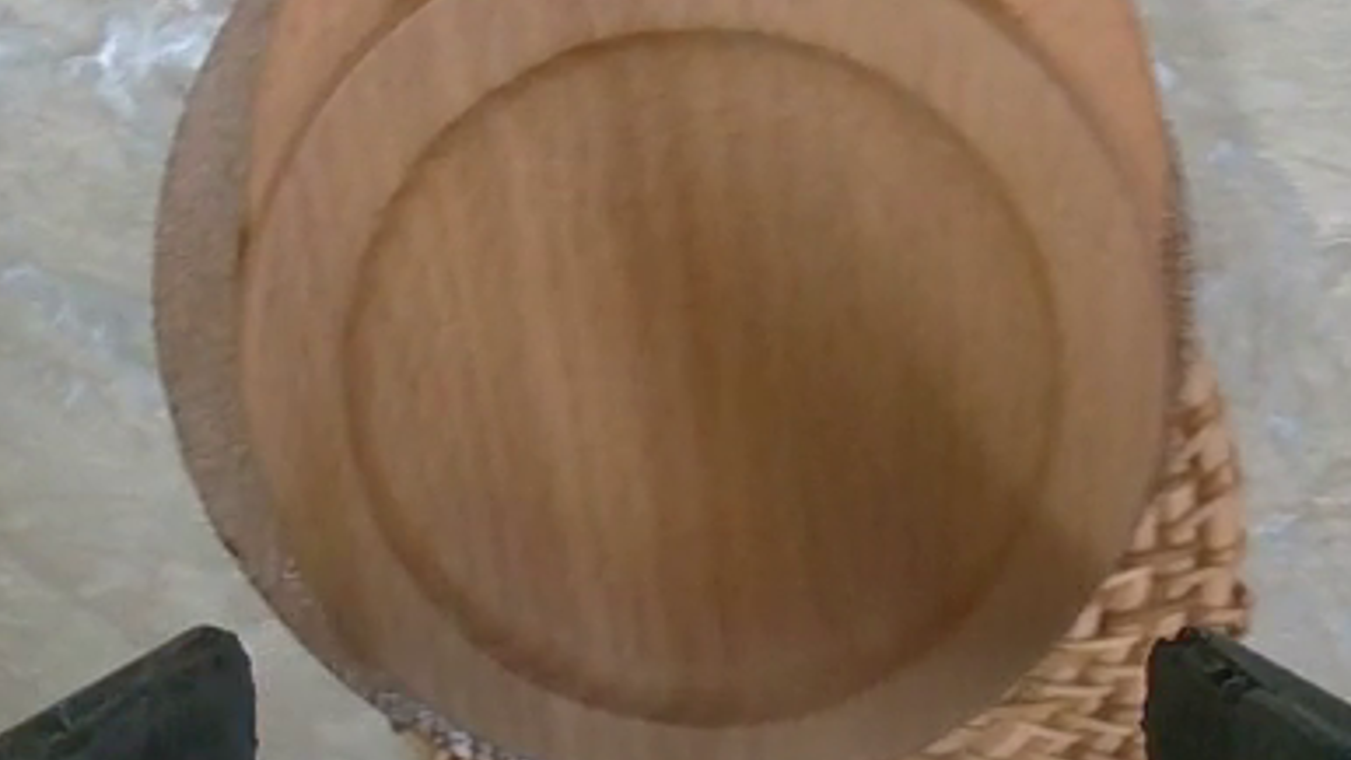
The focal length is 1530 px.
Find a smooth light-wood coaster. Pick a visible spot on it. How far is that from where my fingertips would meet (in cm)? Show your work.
Where the fingertips would meet: at (697, 653), depth ≈ 15.0 cm
Smooth light-wood coaster: at (701, 418), depth ≈ 14.5 cm
Ahead = object depth - fingertip depth = 14.5 - 15.0 = -0.5 cm
Right of the fingertips ≈ 0.0 cm
Down from the fingertips ≈ -2.3 cm
Distance = √(ahead² + right² + down²) = √((-0.5)² + 0.0² + (-2.3)²) = 2.4 cm
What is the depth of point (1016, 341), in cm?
14.4
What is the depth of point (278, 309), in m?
0.141
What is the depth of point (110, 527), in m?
0.195
